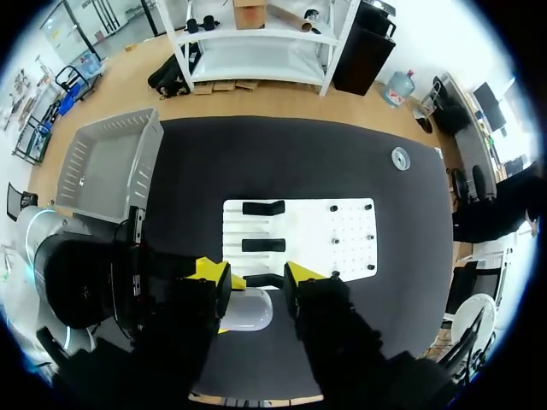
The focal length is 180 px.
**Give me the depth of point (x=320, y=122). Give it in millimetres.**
Around 374 millimetres.

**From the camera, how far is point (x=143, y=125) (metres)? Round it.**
It's about 0.33 metres away.

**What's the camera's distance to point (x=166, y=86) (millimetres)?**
The camera is 1140 millimetres from point (x=166, y=86).

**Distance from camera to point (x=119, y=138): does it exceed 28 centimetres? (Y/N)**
Y

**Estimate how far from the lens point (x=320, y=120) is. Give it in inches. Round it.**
15 inches.

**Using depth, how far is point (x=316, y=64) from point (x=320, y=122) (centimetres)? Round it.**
About 137 centimetres apart.

